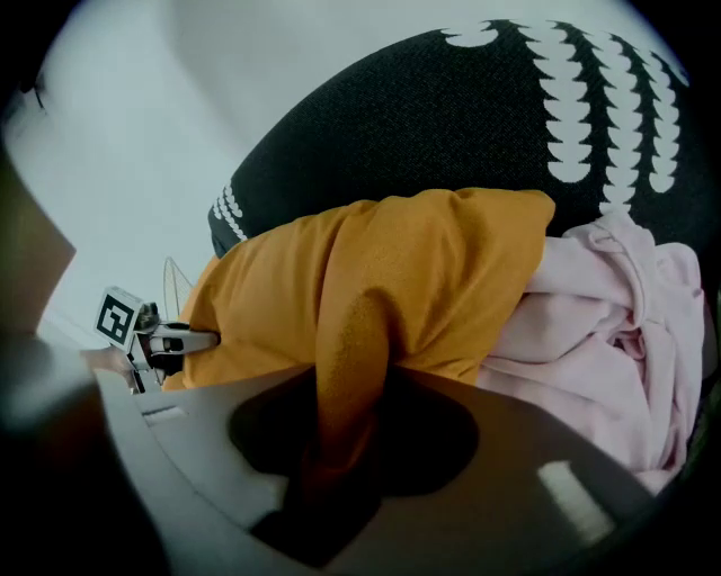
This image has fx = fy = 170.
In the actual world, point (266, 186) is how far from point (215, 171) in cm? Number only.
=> 33.2
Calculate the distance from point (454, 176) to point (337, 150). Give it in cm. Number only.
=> 15.4
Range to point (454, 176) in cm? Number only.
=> 15.7
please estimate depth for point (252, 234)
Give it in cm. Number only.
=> 42.6
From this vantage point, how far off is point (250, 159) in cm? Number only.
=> 27.3
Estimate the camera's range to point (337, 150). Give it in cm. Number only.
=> 19.6
